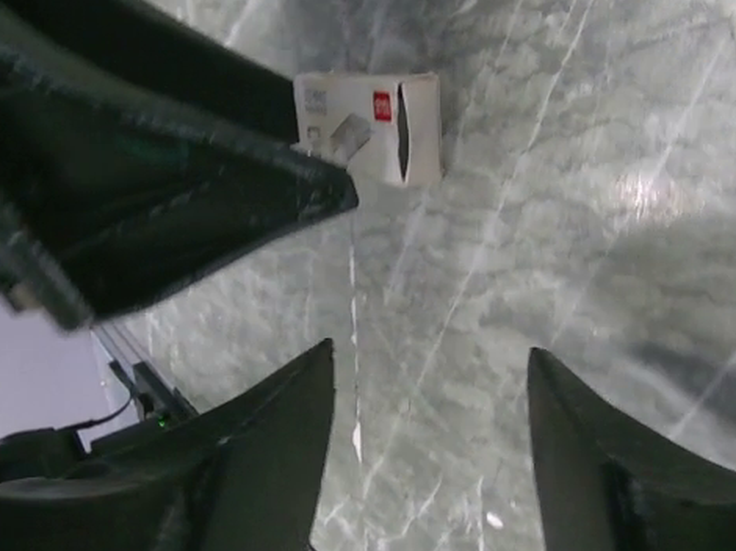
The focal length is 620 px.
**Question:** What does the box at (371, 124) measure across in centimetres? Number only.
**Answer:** 3.0

